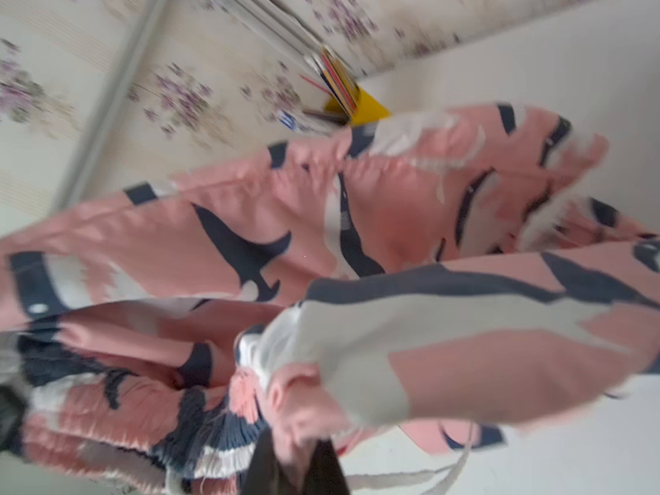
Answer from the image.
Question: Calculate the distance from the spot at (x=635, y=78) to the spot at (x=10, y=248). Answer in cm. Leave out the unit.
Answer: 51.3

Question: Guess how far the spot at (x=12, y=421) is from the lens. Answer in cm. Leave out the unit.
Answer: 16.0

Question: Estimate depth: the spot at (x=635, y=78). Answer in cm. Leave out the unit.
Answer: 41.3

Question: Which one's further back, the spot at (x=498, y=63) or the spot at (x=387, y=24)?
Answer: spot at (x=387, y=24)

